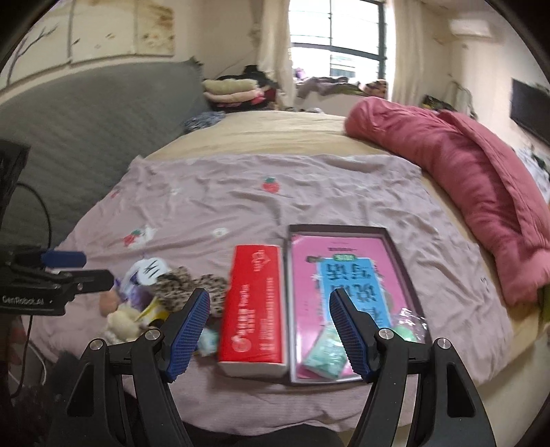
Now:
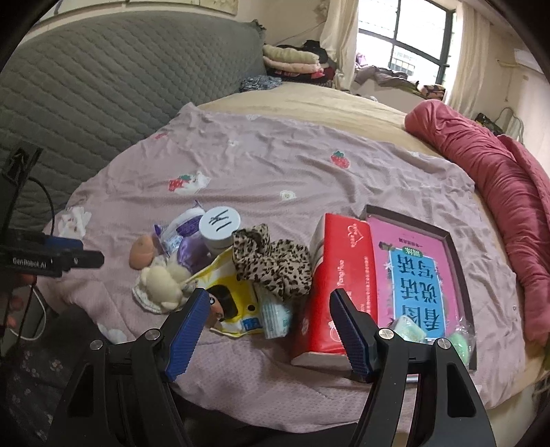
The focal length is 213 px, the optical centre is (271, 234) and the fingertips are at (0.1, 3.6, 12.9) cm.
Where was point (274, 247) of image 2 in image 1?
[197, 283]
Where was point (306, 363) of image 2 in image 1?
[236, 374]
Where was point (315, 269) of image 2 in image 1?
[226, 296]
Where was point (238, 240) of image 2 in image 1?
[160, 283]
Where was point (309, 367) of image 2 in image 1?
[244, 377]
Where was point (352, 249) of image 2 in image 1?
[257, 273]
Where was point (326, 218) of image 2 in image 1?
[236, 250]
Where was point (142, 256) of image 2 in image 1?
[109, 306]
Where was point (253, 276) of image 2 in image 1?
[177, 309]
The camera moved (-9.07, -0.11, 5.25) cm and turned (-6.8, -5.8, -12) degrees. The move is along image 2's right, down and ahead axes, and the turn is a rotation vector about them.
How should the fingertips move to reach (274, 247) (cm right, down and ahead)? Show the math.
In image 1: (197, 283)
Lens distortion: too large to triangulate
Estimated depth: about 25.5 cm
Right of the camera = (x - centre x) * depth / focal length = (274 - 271) * 25.5 / 213 = 0.4 cm
Down from the camera = (y - centre y) * depth / focal length = (247 - 234) * 25.5 / 213 = 1.6 cm
From the fingertips = (right, down, depth) - fingertips = (0.4, 1.6, 25.5) - (0.1, 3.6, 12.9) = (0.3, -2.0, 12.6) cm
Between the fingers? no
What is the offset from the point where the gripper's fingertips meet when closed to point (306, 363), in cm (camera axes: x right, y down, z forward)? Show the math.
In image 1: (236, 374)
Lens distortion: too large to triangulate
Estimated depth: about 19.5 cm
Right of the camera: about 3.7 cm
Down from the camera: about 13.8 cm
From the fingertips = (right, down, depth) - fingertips = (3.7, 13.8, 19.5) - (0.1, 3.6, 12.9) = (3.6, 10.2, 6.6) cm
Between the fingers? no
